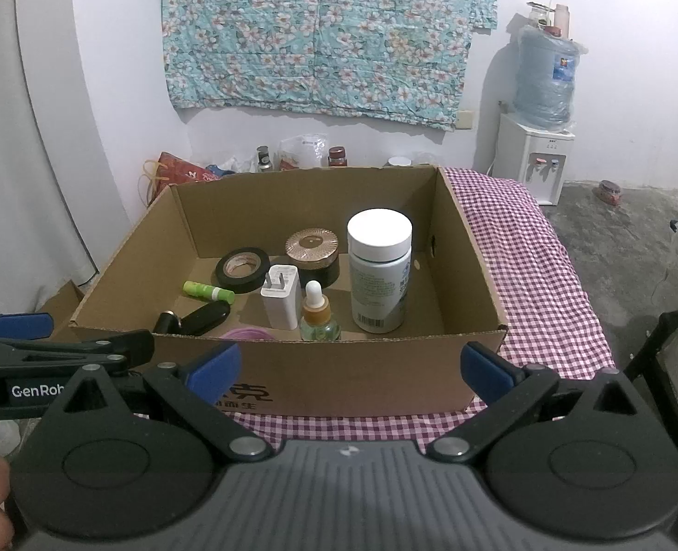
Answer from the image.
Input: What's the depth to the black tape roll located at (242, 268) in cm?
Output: 38.5
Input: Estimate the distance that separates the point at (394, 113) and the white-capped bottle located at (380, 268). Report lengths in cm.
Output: 125.3
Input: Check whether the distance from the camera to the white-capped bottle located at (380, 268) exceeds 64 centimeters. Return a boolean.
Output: False
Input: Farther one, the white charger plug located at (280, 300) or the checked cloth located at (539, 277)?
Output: checked cloth
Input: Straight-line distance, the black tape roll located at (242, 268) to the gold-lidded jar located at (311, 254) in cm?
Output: 9.3
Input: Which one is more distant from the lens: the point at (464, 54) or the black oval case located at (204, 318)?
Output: point at (464, 54)
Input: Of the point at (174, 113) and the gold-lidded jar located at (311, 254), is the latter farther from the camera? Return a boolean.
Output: False
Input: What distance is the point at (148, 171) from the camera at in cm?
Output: 115.9
